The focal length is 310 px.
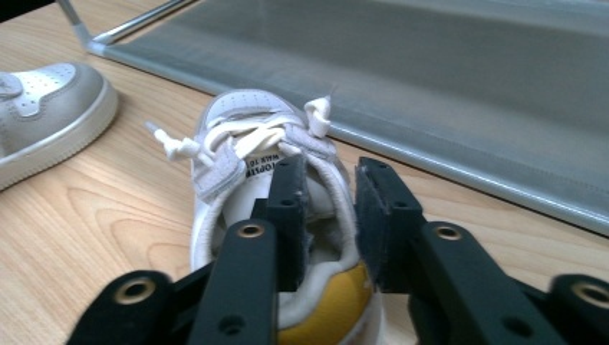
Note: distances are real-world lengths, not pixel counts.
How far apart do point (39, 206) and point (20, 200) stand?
0.01m

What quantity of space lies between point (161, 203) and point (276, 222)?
0.414 ft

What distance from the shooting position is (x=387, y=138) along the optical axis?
19.0cm

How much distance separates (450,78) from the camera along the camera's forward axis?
23.3 centimetres

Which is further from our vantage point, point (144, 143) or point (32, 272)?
point (144, 143)

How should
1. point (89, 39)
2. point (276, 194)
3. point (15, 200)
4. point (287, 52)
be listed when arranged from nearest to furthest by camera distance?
point (276, 194) → point (15, 200) → point (287, 52) → point (89, 39)

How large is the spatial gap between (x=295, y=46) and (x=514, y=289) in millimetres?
263

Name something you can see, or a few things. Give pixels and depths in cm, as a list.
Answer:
- padded collar (346,209): 10.5 cm

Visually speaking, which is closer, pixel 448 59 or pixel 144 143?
pixel 144 143

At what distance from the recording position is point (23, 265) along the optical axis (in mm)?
156

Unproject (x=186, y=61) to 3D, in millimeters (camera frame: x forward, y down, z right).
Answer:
(275, -98, -104)

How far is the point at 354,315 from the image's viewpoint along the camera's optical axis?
9.2 centimetres

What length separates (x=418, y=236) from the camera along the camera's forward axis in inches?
2.84

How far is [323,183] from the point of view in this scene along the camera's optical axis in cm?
11.3

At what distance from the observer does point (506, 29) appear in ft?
0.89

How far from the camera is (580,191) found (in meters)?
0.16

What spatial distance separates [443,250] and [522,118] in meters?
0.18

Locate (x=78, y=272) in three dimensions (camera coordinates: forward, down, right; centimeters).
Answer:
(15.2, 4.9, -11.0)
